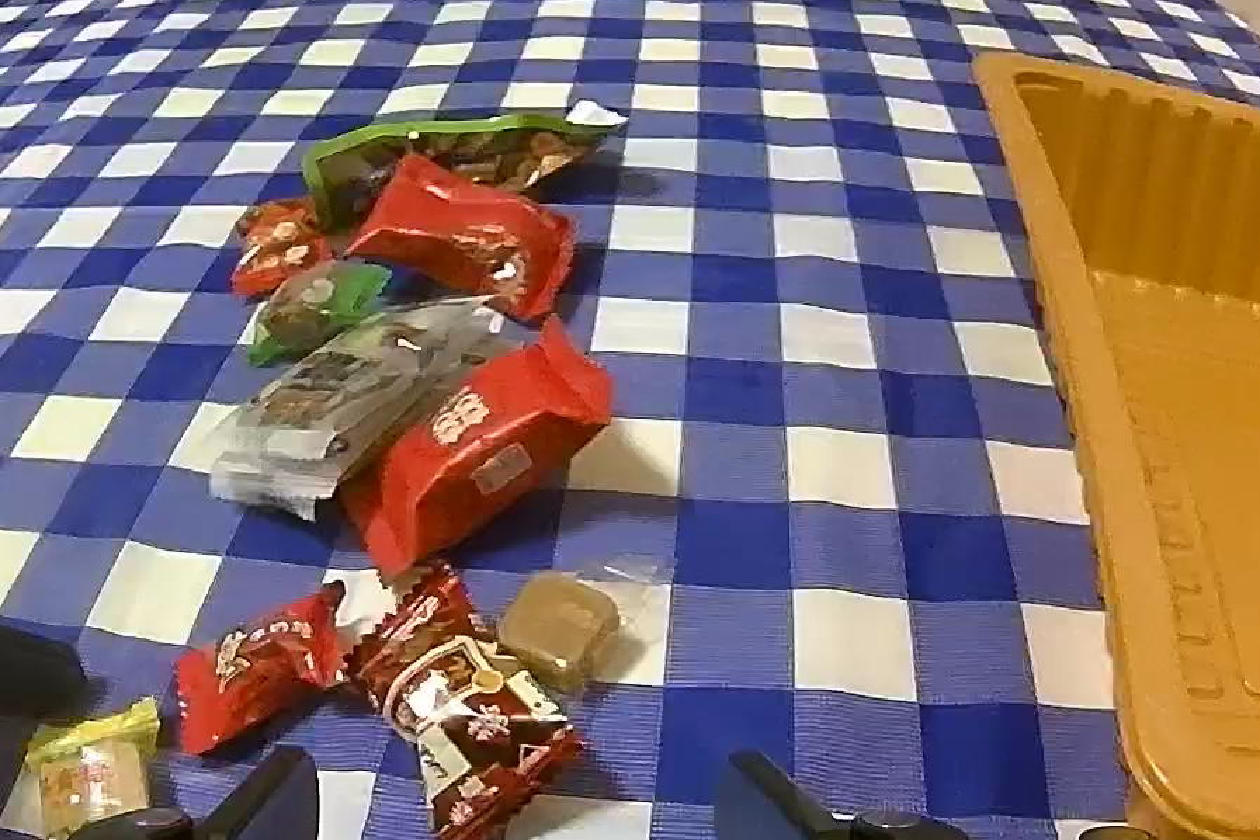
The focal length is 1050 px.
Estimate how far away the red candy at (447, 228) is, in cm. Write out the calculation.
True size ≈ 6.1 cm
Edges: (377, 202), (566, 273)
Apparent size = √((566 - 377)² + (273 - 202)²) = 202 px
Depth = focal length · true size / apparent size = 1050 · 6.1 / 202 = 31.7 cm
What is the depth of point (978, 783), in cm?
19.1
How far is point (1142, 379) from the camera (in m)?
0.272
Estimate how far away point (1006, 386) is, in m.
0.273
